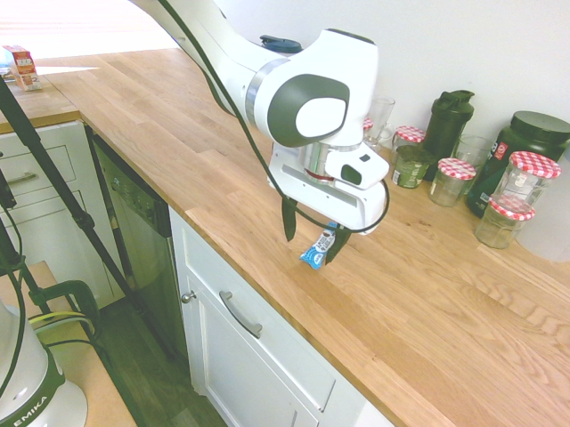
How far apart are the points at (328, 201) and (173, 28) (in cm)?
30.1
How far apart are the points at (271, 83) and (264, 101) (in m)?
0.021
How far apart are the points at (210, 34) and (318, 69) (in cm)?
12.9
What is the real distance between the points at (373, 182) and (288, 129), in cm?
14.9
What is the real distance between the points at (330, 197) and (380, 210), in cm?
7.4
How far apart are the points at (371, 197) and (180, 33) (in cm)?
30.2
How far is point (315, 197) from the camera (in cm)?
53.9
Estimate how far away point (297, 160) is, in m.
0.534
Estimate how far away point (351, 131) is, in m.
0.456
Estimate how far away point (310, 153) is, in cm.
48.0
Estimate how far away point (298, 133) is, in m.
0.386
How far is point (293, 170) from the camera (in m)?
0.550
